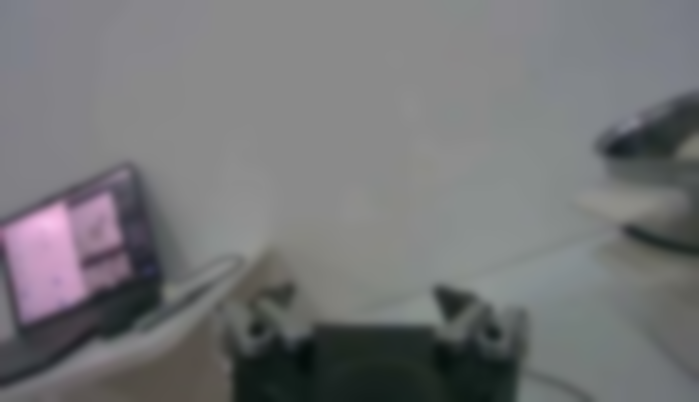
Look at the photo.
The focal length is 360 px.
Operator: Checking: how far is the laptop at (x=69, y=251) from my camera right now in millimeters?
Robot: Around 766 mm.
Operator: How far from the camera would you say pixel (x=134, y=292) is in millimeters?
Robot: Depth: 550 mm.
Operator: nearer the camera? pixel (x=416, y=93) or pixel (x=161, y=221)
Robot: The nearer one is pixel (x=416, y=93).
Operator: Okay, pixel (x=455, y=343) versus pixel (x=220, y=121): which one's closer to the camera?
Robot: Pixel (x=455, y=343) is the nearer one.
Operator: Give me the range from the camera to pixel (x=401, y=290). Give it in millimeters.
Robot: Maybe 703 mm.
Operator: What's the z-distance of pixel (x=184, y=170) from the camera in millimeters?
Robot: About 741 mm.
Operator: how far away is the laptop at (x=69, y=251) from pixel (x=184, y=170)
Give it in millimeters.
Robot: 312 mm
